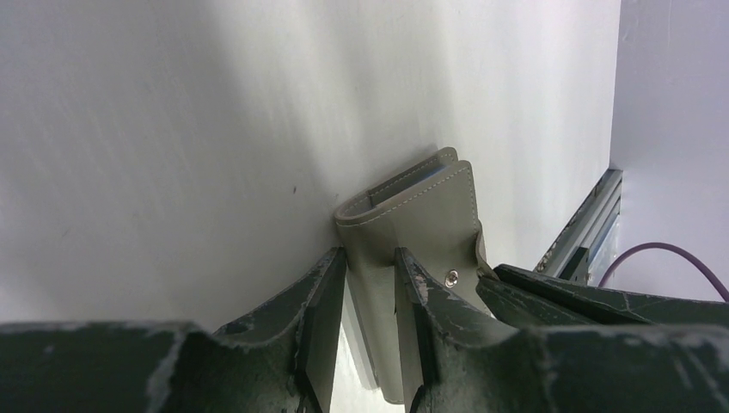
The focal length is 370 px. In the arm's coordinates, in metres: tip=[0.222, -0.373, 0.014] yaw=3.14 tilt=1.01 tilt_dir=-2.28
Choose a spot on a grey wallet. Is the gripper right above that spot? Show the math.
Grey wallet: pixel (413, 212)
Going straight down, the gripper lands at: (365, 254)
Gap right in the picture ≈ 0.017 m
Gap up in the picture ≈ 0.015 m
Picture right, in the arm's axes = (cos(yaw), sin(yaw)) = (cos(3.14), sin(3.14)) = (-1.000, 0.002)
Picture up, in the arm's axes = (-sin(yaw), cos(yaw)) = (-0.002, -1.000)
Move = gap right · picture right + gap up · picture up = 0.017 · (-1.000, 0.002) + 0.015 · (-0.002, -1.000) = (-0.017, -0.015) m
New position = tip + move = (0.222, -0.373) + (-0.017, -0.015) = (0.205, -0.388) m
Length of the move = √((-0.017)² + (-0.015)²) = 0.023 m
Lined up (within 0.02 m)? 0.023 ≥ 0.02, so no
